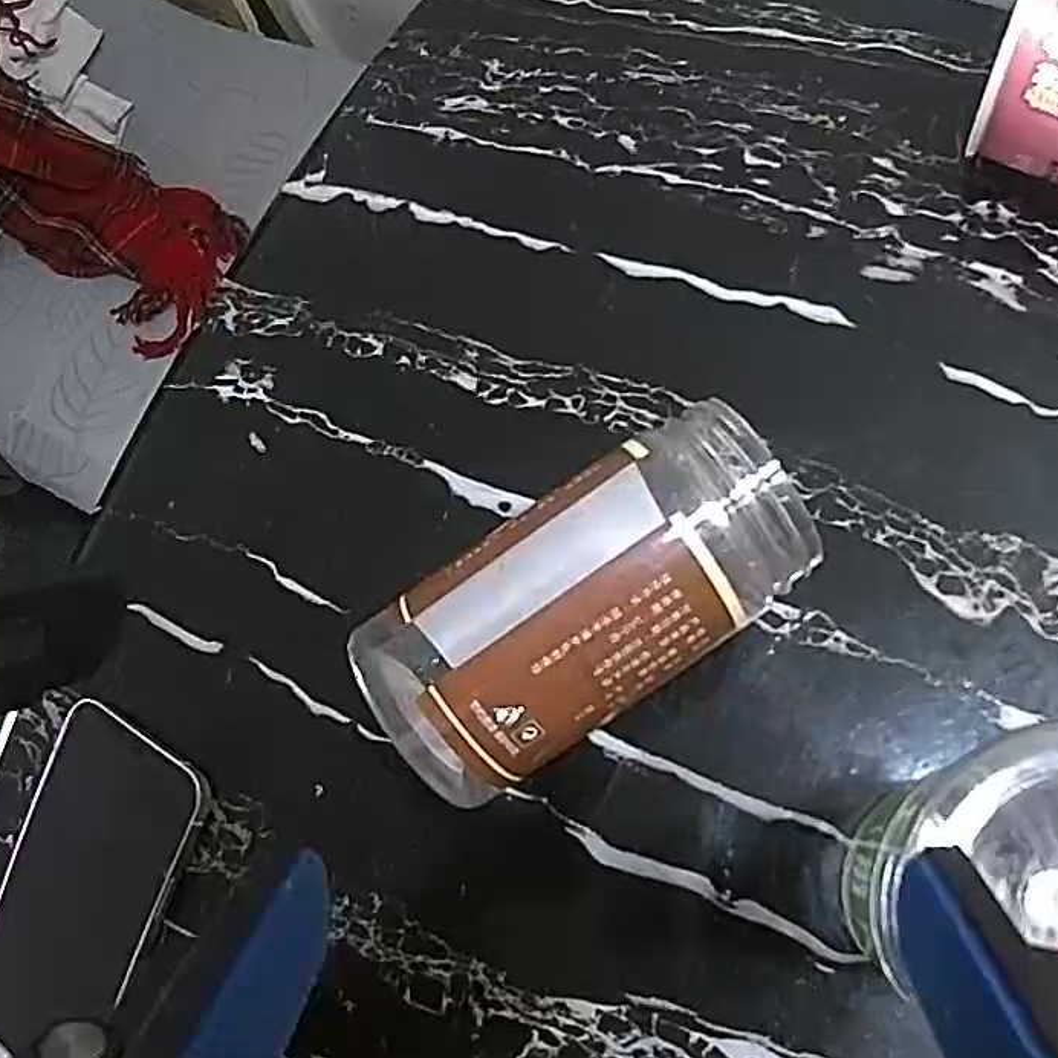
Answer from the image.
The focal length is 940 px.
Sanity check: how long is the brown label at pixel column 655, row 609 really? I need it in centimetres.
around 8.1 centimetres
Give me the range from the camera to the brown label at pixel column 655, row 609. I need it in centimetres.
around 23.6 centimetres
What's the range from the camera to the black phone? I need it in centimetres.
around 29.4 centimetres
